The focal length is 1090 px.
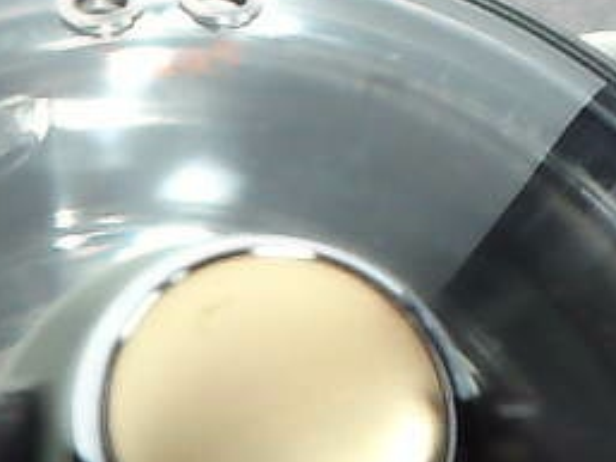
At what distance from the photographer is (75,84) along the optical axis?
215 mm

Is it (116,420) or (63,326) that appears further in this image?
(63,326)

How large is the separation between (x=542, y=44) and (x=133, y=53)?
0.276 feet

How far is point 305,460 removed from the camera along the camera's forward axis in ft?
0.390

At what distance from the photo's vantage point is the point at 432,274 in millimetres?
242

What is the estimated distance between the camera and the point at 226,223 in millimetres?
236

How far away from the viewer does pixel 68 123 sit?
8.63 inches

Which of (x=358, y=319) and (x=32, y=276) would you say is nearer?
(x=358, y=319)

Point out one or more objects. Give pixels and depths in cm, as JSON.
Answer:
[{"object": "knob", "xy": [276, 420], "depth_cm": 12.1}]

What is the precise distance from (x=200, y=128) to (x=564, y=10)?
0.231 metres

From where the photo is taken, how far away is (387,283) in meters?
0.133

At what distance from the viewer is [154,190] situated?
0.759 feet

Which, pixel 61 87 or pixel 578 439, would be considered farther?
pixel 61 87

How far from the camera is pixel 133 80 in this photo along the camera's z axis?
8.56 inches

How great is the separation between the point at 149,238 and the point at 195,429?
12.0 centimetres

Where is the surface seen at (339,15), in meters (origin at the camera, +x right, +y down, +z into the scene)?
(0.006, -0.044, 0.220)

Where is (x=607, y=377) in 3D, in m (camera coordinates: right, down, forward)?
(0.064, 0.031, 0.237)

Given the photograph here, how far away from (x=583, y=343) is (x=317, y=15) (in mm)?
90
